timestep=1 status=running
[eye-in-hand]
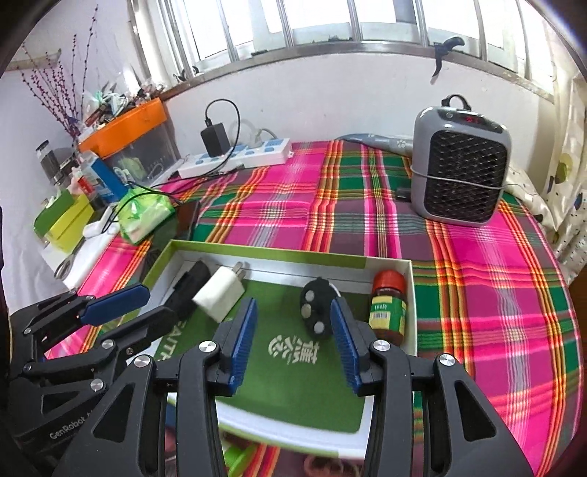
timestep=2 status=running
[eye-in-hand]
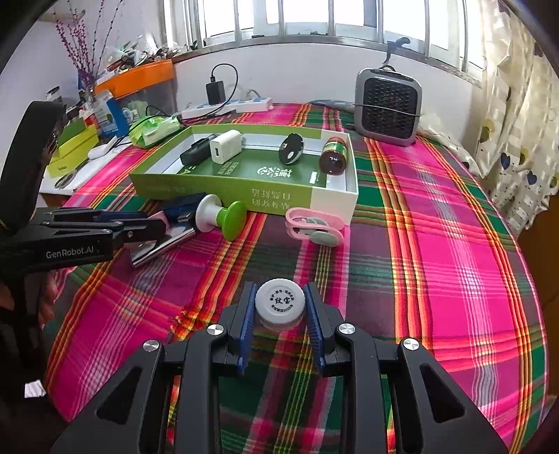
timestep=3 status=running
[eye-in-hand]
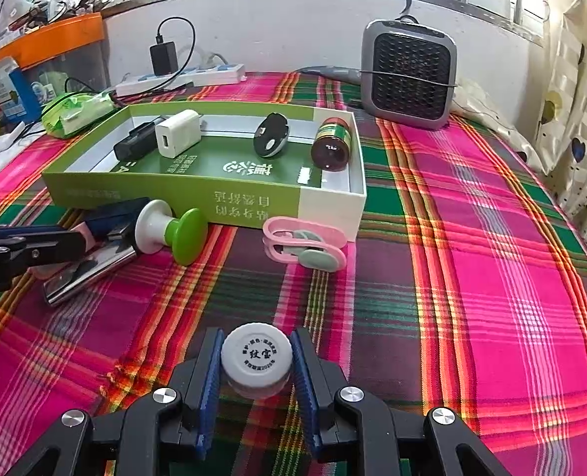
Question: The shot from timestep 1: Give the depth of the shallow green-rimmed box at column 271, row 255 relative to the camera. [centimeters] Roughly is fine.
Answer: Roughly 20 centimeters

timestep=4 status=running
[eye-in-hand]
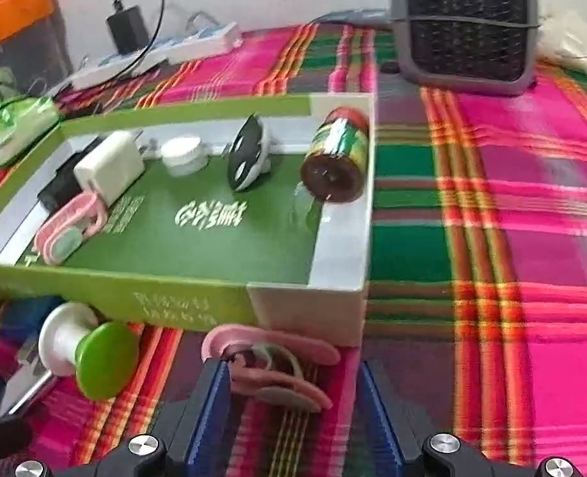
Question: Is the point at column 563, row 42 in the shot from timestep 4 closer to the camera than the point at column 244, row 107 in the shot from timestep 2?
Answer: Yes

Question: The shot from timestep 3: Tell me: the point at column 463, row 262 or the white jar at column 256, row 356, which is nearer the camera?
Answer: The white jar at column 256, row 356

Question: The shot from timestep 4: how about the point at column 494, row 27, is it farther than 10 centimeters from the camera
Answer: Yes

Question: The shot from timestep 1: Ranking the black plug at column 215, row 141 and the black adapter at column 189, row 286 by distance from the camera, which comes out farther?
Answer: The black plug

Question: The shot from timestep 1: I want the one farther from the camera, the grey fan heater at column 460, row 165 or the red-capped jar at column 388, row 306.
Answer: The grey fan heater

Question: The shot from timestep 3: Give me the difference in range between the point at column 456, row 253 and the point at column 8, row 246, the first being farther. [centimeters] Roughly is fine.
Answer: Roughly 9 centimeters

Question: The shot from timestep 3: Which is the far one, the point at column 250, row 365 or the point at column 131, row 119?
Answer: The point at column 131, row 119

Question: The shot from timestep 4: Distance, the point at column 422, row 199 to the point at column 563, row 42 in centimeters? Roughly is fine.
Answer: Roughly 33 centimeters

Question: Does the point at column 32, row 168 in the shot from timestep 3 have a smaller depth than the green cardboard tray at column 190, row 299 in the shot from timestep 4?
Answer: No

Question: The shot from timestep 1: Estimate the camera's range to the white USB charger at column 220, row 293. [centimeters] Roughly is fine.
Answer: Roughly 18 centimeters

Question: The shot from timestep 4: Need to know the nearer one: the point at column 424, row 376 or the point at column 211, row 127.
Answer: The point at column 424, row 376

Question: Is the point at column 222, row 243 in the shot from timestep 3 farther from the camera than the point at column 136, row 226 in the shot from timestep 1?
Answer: No

